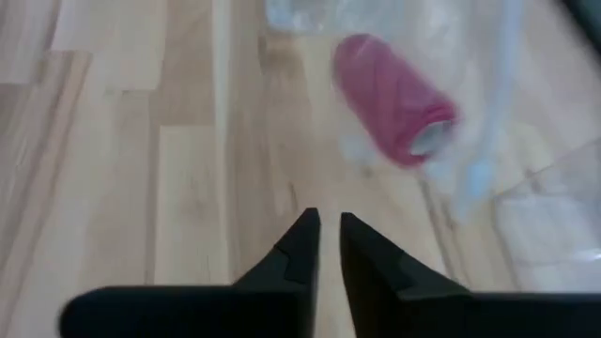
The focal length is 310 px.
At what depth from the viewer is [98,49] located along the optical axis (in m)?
0.261

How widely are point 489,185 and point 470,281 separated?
0.100m

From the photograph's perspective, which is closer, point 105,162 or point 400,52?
point 105,162

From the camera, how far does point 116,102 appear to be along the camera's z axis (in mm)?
246

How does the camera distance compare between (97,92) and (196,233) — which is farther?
(97,92)

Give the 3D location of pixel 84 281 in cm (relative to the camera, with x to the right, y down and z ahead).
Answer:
(-13.9, 7.1, 19.2)

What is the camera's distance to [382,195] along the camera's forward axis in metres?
0.265

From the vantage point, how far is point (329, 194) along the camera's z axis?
25.4cm

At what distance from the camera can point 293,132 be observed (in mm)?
271

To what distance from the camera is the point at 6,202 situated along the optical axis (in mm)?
200

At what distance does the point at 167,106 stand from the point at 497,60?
0.387m

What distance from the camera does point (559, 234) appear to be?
29.0 centimetres

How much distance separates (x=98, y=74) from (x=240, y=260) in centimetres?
19.5

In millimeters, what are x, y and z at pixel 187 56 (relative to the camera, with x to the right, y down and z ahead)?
(-106, -105, 278)

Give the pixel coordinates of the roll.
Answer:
(390, 94)

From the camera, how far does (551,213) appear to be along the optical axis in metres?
0.298

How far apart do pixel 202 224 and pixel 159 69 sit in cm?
14.6

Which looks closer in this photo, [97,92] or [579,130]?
[97,92]
